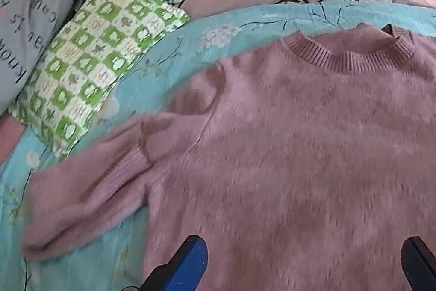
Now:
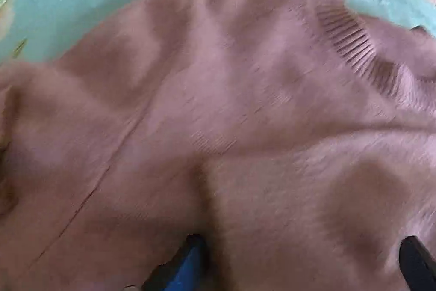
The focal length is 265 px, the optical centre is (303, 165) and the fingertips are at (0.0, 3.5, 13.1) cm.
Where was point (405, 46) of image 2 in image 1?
[347, 40]
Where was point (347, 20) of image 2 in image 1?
[305, 44]
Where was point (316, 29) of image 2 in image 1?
[292, 55]
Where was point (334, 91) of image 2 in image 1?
[309, 80]
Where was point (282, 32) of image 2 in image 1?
[274, 64]
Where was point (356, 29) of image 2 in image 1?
[312, 46]
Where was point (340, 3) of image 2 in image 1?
[301, 36]
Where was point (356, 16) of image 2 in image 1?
[309, 39]
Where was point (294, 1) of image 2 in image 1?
[276, 46]
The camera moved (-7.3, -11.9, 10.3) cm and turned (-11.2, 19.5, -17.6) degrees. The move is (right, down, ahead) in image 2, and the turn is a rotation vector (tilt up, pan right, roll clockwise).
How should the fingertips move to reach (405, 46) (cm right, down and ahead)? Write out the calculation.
In image 1: (347, 40)
Lens distortion: noticeable, but triangulation still works here
Corrected for the turn = (347, 40) rotated by (11.2, -19.5, 17.6) degrees = (305, -18)
Disparity in x = 305 - 405 = -100 px
Pixels from centre = 305 - 303 = 2 px
Depth = (focal length * move right - pixels from centre * move ahead) / disparity = (265 * (-7.3) - 2 * 10.3) / (-100) = (-1934.5 - 20.6) / (-100) = -1955.1 / (-100) = 19.6 cm
Right of the camera: about 8.6 cm
Down from the camera: about -10.2 cm
Offset = (right, down, depth) - fingertips = (8.6, -10.2, 19.6) - (0.0, 3.5, 13.1) = (8.6, -13.7, 6.5) cm
Between the fingers? no
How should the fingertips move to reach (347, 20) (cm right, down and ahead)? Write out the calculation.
In image 1: (305, 44)
Lens distortion: noticeable, but triangulation still works here
Corrected for the turn = (305, 44) rotated by (11.2, -19.5, 17.6) degrees = (260, -38)
Disparity in x = 260 - 347 = -87 px
Pixels from centre = 260 - 303 = -43 px
Depth = (focal length * move right - pixels from centre * move ahead) / disparity = (265 * (-7.3) - (-43) * 10.3) / (-87) = (-1934.5 - (-442.9)) / (-87) = -1491.6 / (-87) = 17.1 cm
Right of the camera: about 3.2 cm
Down from the camera: about -10.6 cm
Offset = (right, down, depth) - fingertips = (3.2, -10.6, 17.1) - (0.0, 3.5, 13.1) = (3.2, -14.1, 4.0) cm
Between the fingers? no
